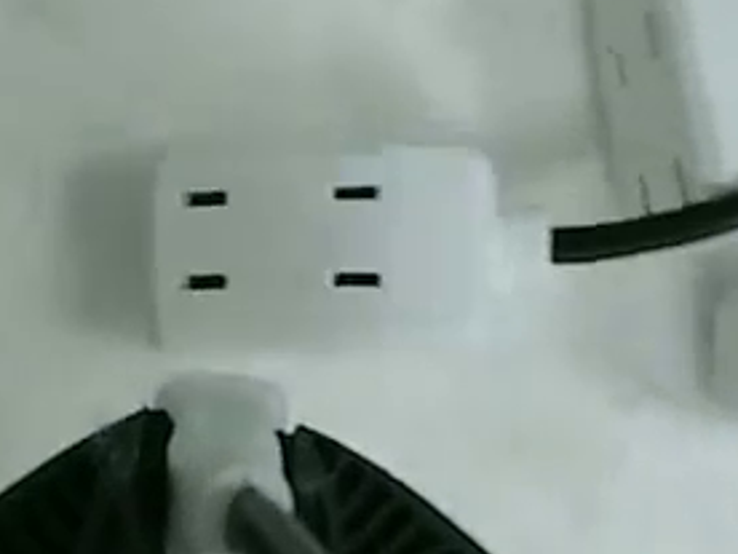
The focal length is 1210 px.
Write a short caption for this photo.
Robot gripper near a white power strip

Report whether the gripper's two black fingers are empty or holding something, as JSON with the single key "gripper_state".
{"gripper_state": "holding something"}

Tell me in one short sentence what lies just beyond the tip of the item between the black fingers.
A white block with four dark slots lies just beyond it.

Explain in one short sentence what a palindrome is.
A palindrome is a word or phrase that reads the same forwards and backwards.

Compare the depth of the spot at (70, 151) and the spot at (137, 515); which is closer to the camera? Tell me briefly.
The spot at (137, 515) is nearer.

